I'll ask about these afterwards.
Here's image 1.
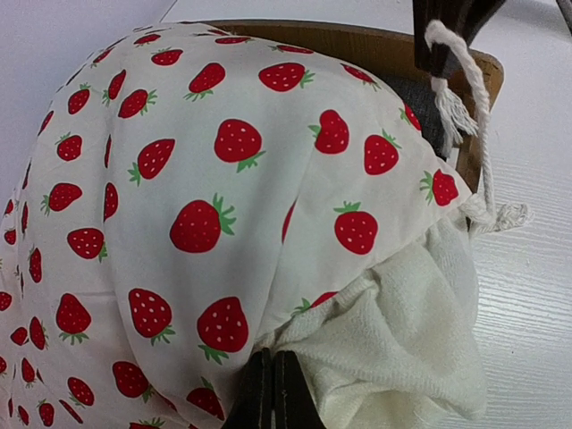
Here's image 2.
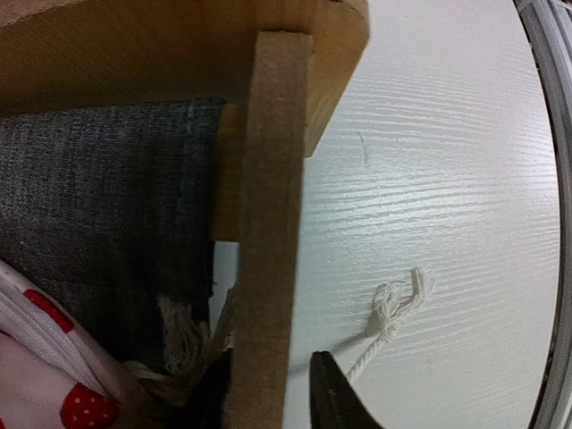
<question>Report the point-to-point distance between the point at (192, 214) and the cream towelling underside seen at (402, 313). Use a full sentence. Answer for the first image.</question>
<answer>In the real scene, the point at (192, 214) and the cream towelling underside seen at (402, 313) are separated by 75mm, point to point.</answer>
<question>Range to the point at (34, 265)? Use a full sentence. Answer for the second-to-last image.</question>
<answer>Looking through the camera, the point at (34, 265) is about 116mm away.</answer>
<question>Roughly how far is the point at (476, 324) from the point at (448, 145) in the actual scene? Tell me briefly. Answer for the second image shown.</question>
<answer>Straight-line distance, the point at (476, 324) to the point at (448, 145): 104mm.</answer>
